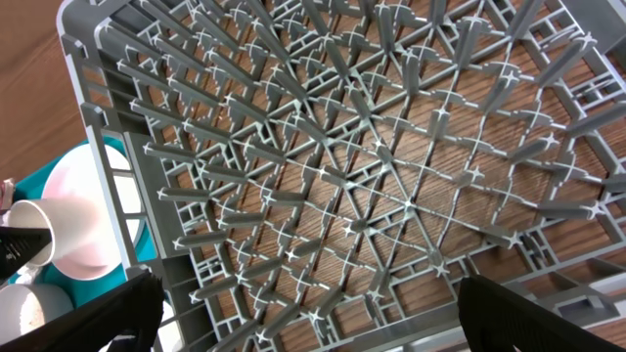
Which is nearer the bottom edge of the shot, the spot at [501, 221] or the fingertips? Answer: The fingertips
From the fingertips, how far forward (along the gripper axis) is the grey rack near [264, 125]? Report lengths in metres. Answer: Around 0.291 m
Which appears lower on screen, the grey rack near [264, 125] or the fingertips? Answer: The fingertips
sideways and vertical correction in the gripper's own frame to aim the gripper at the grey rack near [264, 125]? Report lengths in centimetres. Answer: 5.5 cm left / 3.2 cm down
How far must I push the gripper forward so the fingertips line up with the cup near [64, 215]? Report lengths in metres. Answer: Around 0.239 m
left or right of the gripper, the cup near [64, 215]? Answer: Left
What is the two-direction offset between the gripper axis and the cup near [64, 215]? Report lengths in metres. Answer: 0.288 m left / 0.124 m down
